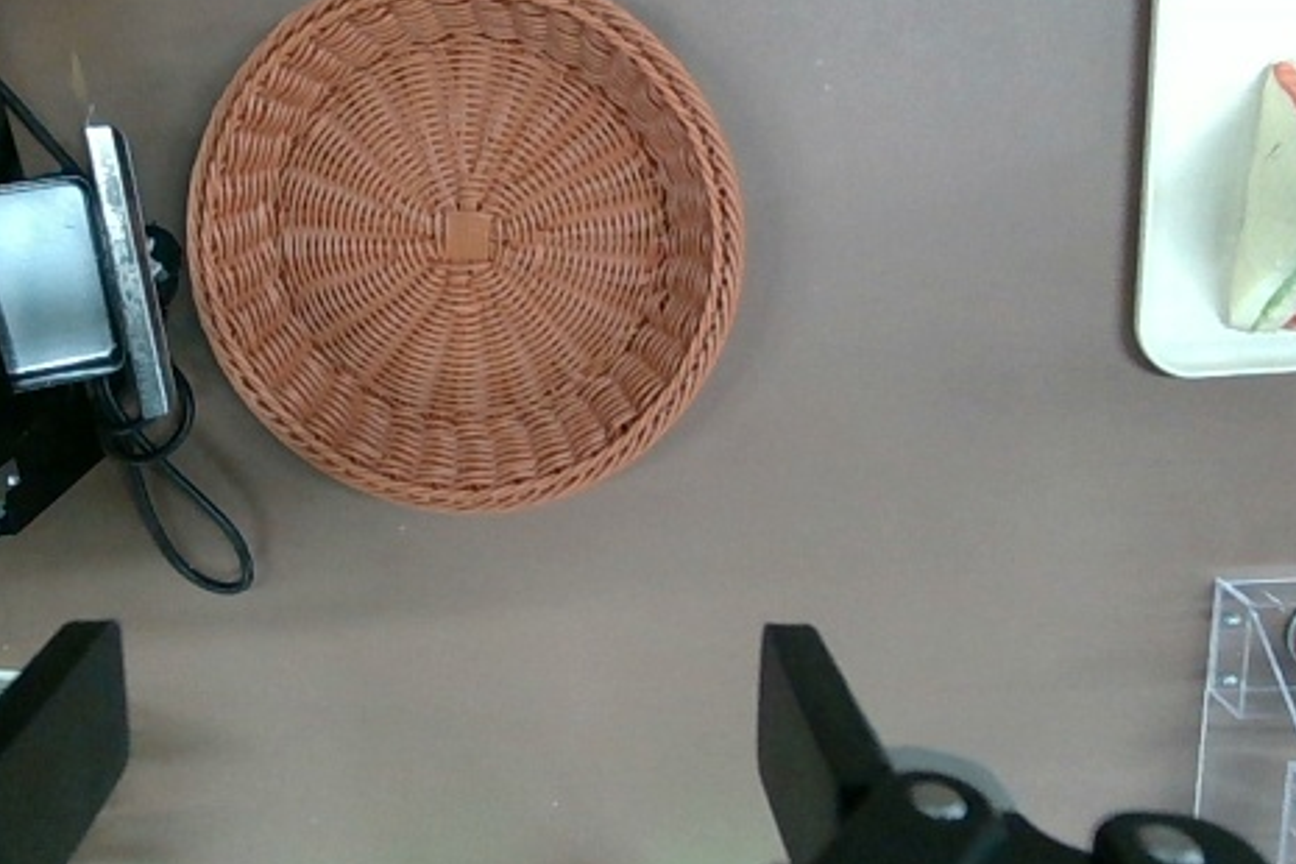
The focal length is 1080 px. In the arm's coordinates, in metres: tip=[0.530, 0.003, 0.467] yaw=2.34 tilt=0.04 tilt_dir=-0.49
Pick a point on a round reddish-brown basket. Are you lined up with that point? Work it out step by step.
Round reddish-brown basket: at (464, 227)
Spot straight below the gripper: (533, 245)
Gap right in the image ≈ -0.038 m
Gap up in the image ≈ 0.011 m
Image right, in the arm's axes = (cos(yaw), sin(yaw)) = (cos(2.34), sin(2.34)) = (-0.696, 0.718)
Image up, in the arm's axes = (-sin(yaw), cos(yaw)) = (-0.718, -0.696)
Move = gap right × image right + gap up × image up = -0.038 × (-0.696, 0.718) + 0.011 × (-0.718, -0.696) = (0.019, -0.035) m
Goal = tip + move = (0.530, 0.003) + (0.019, -0.035) = (0.549, -0.032) m
Length of the move = √(0.019² + (-0.035)²) = 0.040 m
Lined up (within 0.02 m)? 0.040 ≥ 0.02, so no
